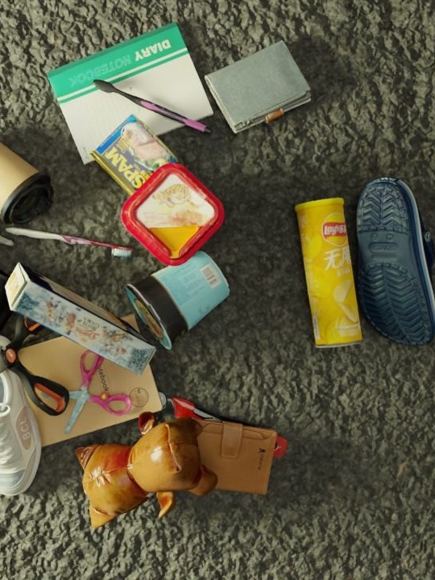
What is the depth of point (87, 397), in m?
1.060
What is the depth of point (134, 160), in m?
1.038
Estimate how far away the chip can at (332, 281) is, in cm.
108.2
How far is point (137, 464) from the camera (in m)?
0.970
